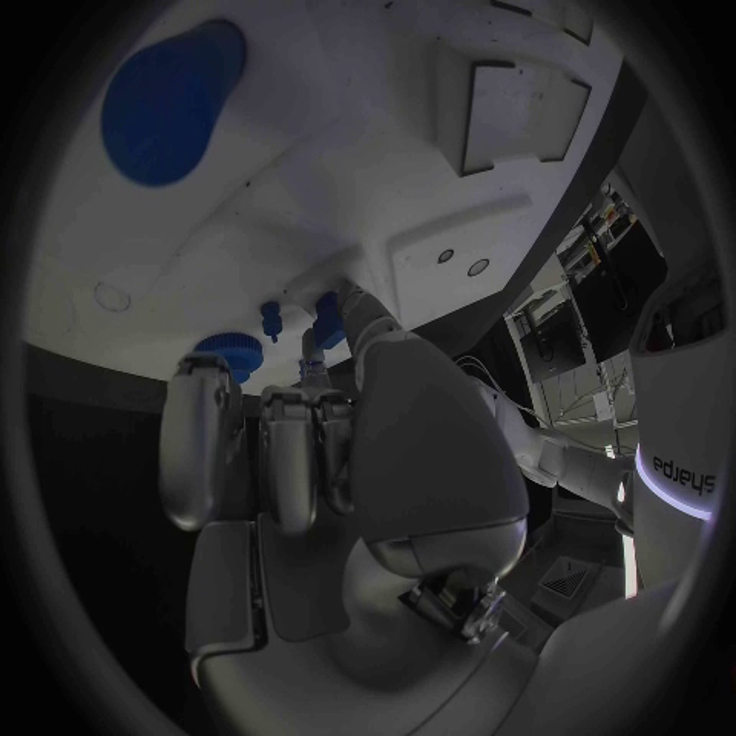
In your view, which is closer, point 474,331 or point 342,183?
point 342,183

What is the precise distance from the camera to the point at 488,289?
22.1cm

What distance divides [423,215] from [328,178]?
0.199 ft

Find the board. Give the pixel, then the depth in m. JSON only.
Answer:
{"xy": [324, 186], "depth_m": 0.075}

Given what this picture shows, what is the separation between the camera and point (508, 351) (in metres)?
1.127

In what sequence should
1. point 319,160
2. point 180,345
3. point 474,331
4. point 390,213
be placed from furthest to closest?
point 474,331
point 180,345
point 390,213
point 319,160

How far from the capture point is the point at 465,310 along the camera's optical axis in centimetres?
27.4

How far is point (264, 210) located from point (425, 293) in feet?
0.477

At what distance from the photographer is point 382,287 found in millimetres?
156

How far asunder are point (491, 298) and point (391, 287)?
0.198m

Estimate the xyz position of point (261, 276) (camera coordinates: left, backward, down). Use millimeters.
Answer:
(59, -108, -42)

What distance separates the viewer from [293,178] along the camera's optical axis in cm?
6.7

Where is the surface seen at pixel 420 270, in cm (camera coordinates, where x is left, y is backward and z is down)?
(-4.3, -14.4, -5.7)

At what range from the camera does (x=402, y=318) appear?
0.212 m

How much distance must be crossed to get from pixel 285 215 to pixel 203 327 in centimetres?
9.2

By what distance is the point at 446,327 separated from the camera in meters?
0.321

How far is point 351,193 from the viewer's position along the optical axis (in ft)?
0.272
